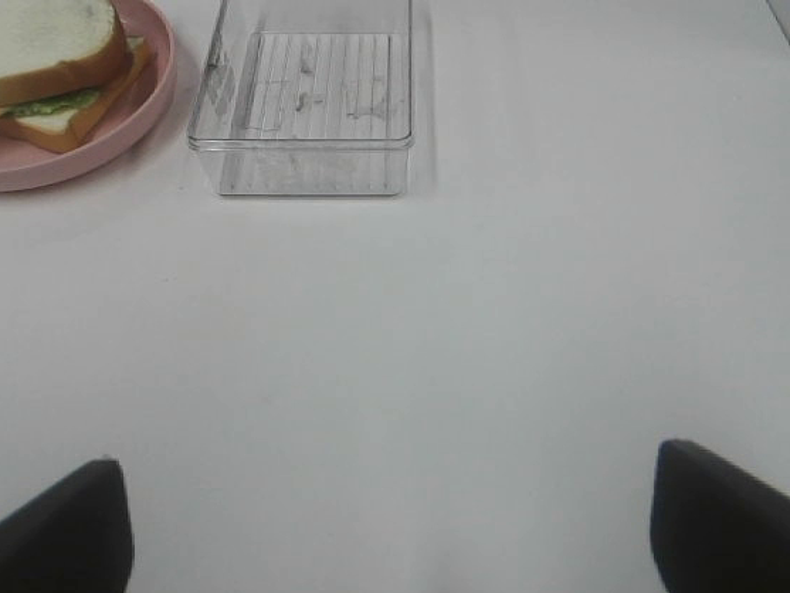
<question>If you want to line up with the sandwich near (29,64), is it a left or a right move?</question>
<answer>Going by the photo, left.</answer>
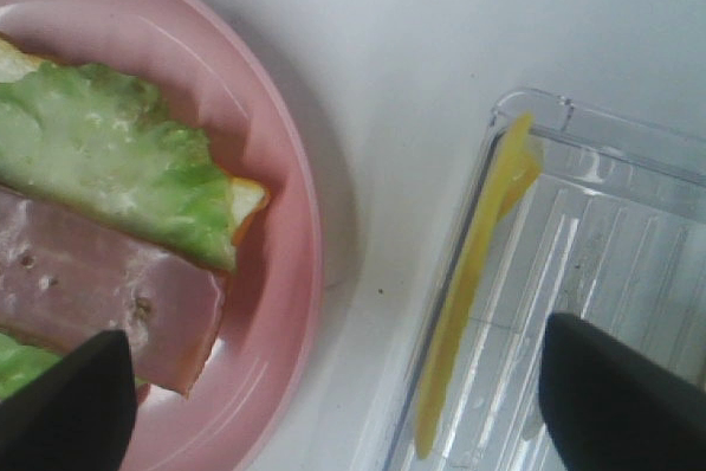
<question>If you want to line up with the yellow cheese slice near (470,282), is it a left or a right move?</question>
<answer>Going by the photo, right.</answer>
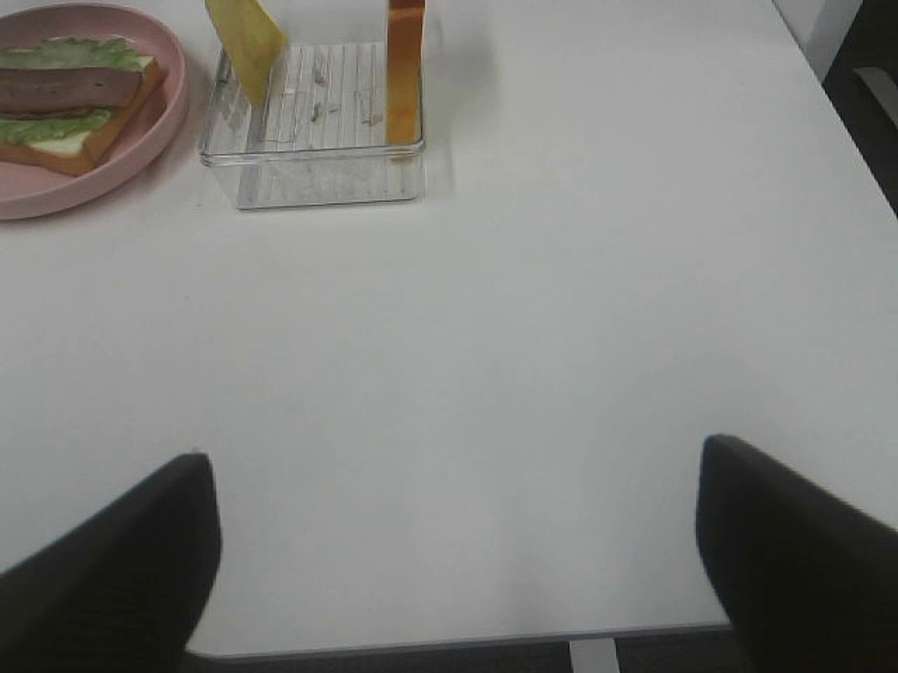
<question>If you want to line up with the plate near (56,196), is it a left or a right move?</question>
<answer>Going by the photo, left.</answer>
